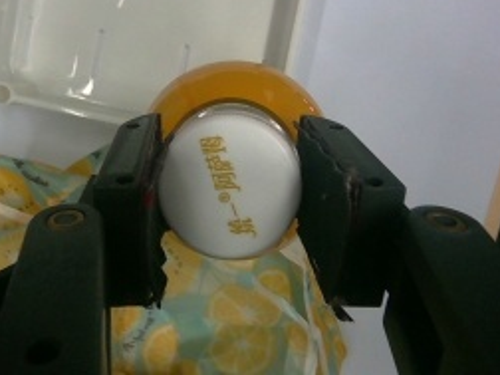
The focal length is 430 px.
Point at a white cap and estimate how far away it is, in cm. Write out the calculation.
Position in the image: (229, 181)
Edge pixels: (230, 106), (230, 256)
Apparent size = 256 - 106 = 150 px
Physical size ≈ 3.4 cm
Depth = focal length × physical size / apparent size = 430 × 3.4 / 150 = 9.7 cm
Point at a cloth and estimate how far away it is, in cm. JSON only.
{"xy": [245, 320], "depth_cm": 26.6}
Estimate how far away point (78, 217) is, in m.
0.075
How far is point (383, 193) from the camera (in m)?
0.074
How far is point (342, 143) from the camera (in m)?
0.090
